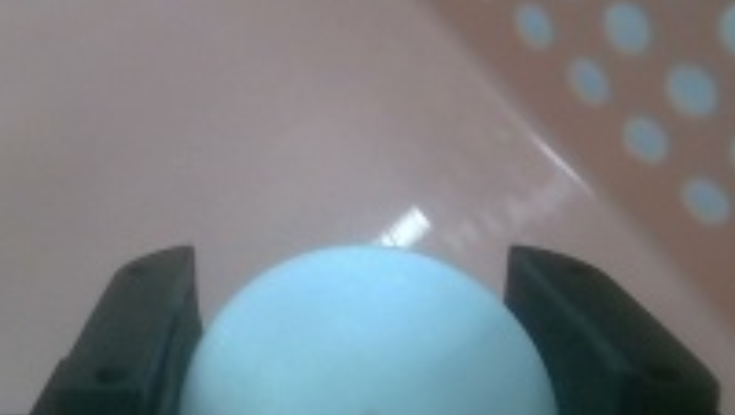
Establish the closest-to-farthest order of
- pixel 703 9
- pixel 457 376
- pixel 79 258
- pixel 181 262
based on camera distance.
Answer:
pixel 457 376 < pixel 181 262 < pixel 703 9 < pixel 79 258

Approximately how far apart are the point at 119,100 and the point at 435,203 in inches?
2.72

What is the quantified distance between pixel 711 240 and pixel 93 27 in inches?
5.15

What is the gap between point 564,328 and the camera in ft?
0.276

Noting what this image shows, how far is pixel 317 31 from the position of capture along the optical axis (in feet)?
0.583

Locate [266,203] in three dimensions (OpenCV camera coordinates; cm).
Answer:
(-2.1, -0.1, 16.0)

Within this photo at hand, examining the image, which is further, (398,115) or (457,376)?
(398,115)

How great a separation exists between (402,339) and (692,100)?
0.088 m

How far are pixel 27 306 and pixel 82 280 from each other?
11 millimetres

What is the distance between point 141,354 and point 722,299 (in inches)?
4.81

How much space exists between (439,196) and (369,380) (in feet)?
0.319

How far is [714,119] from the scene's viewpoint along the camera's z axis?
139mm

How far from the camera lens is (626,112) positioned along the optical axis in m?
0.153

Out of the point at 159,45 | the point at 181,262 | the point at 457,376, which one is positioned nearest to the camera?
the point at 457,376

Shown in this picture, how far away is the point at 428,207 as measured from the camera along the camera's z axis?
0.165 m

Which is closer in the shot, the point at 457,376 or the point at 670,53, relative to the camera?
the point at 457,376

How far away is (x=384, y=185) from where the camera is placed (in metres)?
0.166

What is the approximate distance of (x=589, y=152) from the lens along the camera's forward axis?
166 millimetres

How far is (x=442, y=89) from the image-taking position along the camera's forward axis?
0.176m

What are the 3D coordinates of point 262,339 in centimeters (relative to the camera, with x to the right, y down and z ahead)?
(-1.0, 1.3, 7.5)

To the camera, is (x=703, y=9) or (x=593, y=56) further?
(x=593, y=56)

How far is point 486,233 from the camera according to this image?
0.165 m

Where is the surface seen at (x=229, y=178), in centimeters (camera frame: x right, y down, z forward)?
(-2.8, -0.6, 16.1)
